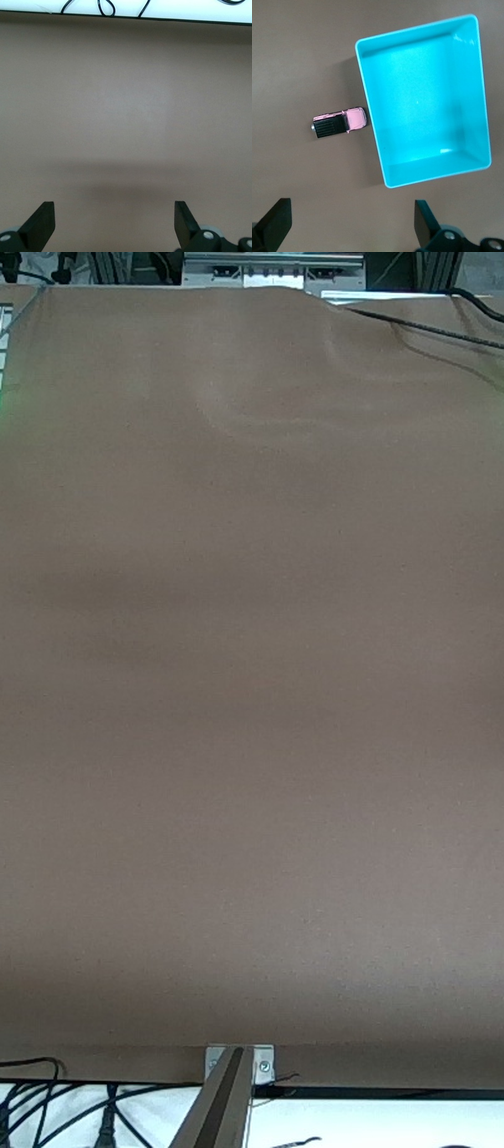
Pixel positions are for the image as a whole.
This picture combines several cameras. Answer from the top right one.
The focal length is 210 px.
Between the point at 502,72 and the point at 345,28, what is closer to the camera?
the point at 345,28

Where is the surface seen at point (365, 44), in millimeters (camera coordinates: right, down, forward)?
(-25, -167, 430)

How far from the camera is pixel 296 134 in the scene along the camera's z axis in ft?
1.72

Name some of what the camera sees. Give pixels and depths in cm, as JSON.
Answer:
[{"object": "bin", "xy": [471, 88], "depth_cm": 46.6}, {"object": "toy", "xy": [340, 122], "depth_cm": 50.0}]

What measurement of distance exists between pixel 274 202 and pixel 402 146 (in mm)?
377

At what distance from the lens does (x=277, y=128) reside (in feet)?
1.70

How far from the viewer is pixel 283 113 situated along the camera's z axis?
511 mm

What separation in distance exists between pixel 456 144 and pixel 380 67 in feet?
0.90

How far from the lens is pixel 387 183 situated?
1.508 ft

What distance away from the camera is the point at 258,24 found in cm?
46.6

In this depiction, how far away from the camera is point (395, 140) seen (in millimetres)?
544

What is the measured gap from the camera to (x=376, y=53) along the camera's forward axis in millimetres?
499

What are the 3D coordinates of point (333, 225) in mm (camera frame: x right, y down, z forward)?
(-123, 277, 578)

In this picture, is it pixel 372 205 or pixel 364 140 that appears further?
pixel 372 205

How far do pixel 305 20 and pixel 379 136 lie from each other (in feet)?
1.05

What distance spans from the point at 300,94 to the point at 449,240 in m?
0.48

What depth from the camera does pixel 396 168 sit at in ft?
1.75

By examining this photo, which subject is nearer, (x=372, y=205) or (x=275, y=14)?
(x=275, y=14)
